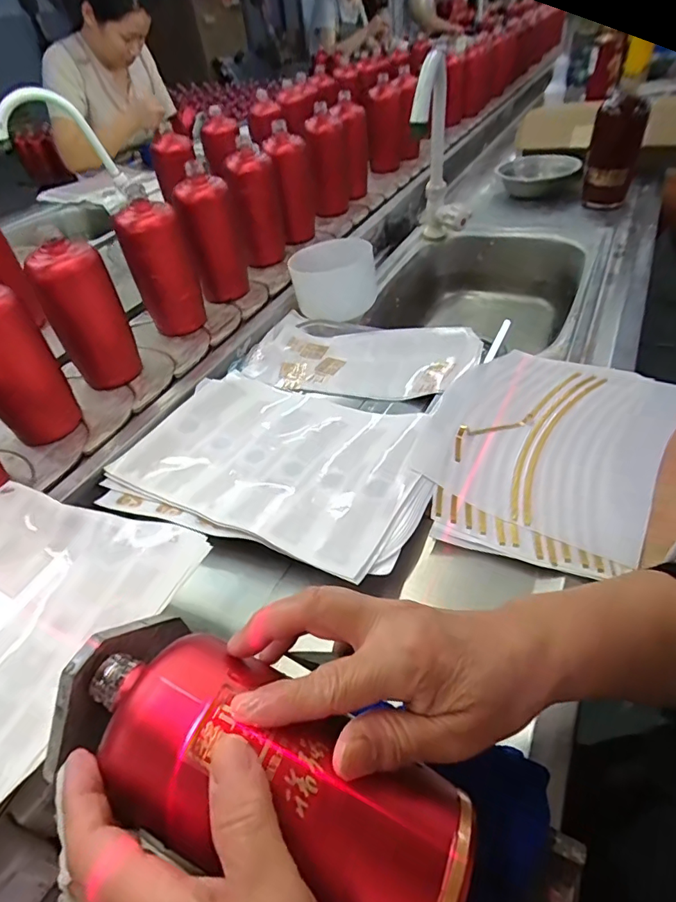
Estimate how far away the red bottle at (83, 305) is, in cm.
61.0
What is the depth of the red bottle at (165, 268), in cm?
70.4
